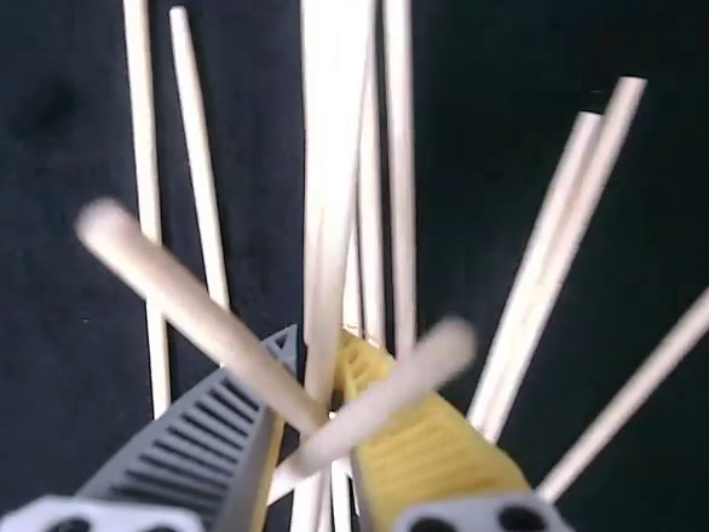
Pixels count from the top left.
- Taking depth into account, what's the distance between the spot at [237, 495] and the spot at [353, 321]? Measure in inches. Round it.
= 4
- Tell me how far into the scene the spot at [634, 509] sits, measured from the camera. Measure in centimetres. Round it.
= 20
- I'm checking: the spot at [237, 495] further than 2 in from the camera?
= Yes
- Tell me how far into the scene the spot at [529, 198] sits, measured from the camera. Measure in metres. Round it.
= 0.16
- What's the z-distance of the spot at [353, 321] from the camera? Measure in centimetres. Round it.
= 17
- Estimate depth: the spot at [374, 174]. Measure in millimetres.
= 155
